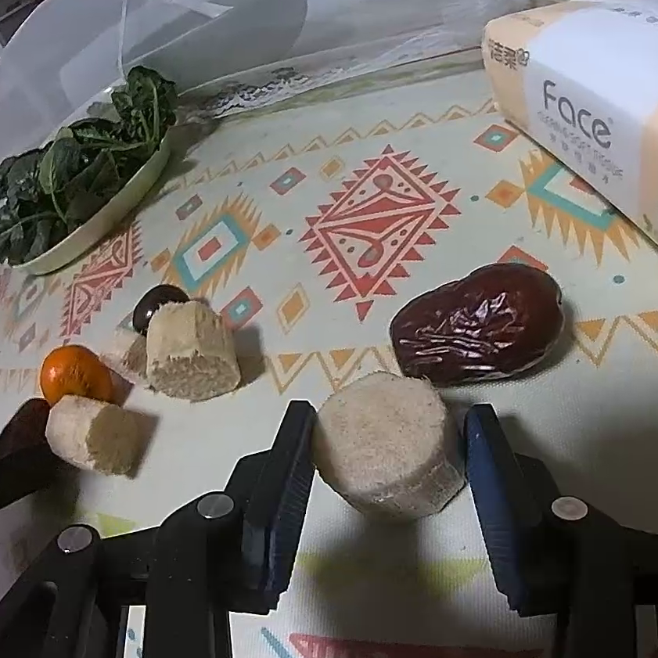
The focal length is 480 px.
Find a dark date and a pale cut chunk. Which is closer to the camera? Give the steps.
Dark date: pixel (491, 324), depth ≈ 12.4 cm
Pale cut chunk: pixel (191, 359), depth ≈ 15.1 cm
Compare the depths: 12.4 < 15.1
Closer: dark date
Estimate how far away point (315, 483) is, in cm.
13.6
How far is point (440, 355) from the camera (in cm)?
13.1
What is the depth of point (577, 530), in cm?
6.9
